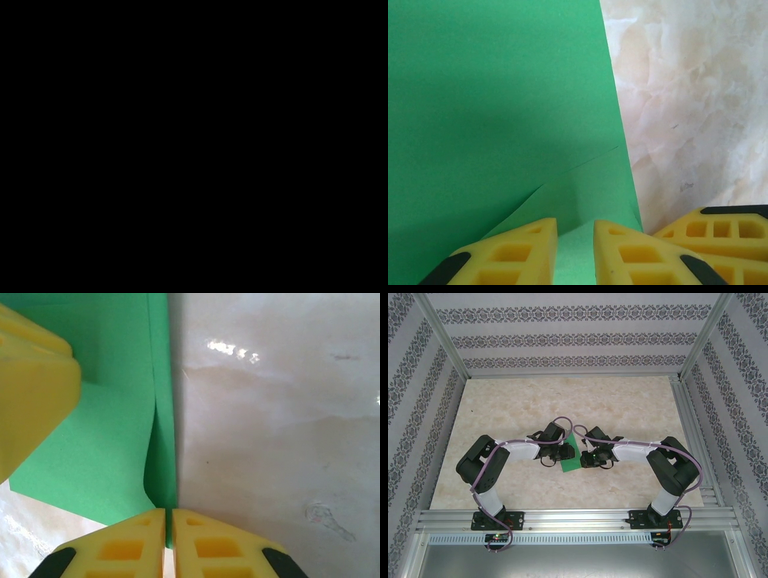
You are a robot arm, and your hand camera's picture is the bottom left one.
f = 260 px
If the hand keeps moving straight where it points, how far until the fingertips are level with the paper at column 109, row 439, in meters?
0.015 m
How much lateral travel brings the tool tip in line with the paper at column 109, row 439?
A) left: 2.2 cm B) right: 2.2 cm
A) left: 2.2 cm
